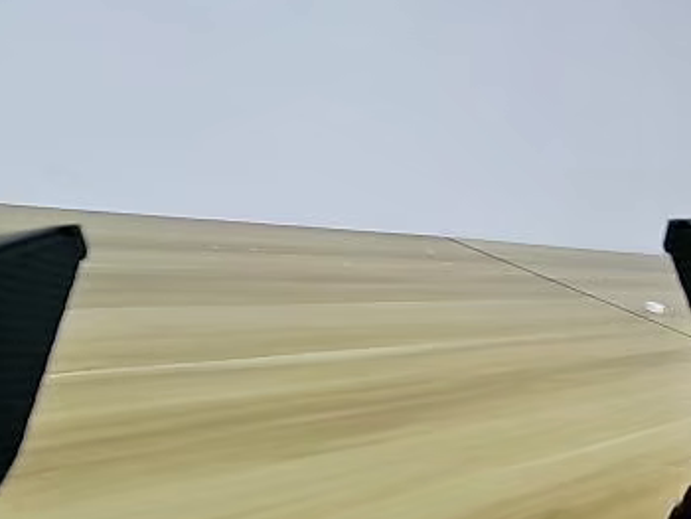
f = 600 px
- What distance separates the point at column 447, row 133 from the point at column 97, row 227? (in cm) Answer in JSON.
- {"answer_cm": 54.9}
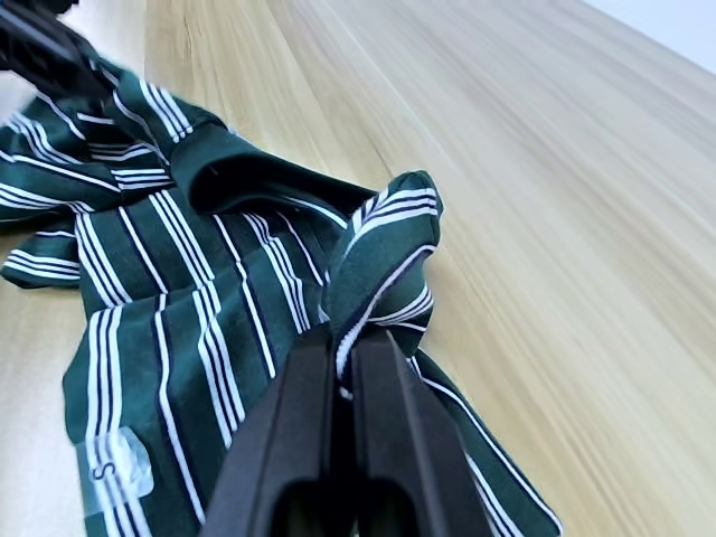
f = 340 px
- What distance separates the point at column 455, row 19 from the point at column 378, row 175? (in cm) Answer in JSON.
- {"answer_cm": 34.8}
